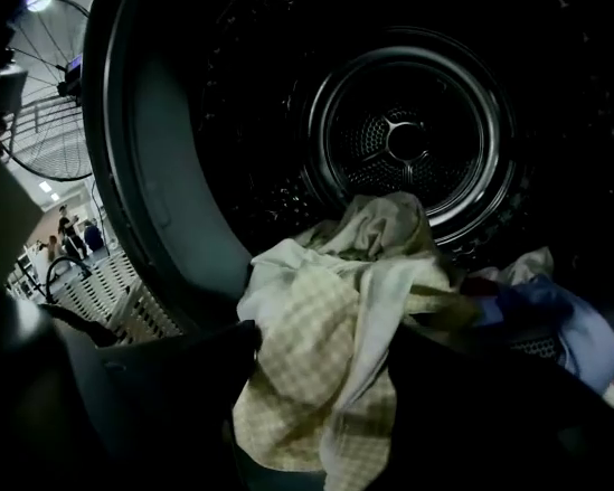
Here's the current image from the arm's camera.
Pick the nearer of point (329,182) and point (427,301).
Point (427,301)
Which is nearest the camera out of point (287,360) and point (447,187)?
Point (287,360)
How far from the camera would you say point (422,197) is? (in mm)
About 395 mm
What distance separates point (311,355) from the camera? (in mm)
About 76 mm
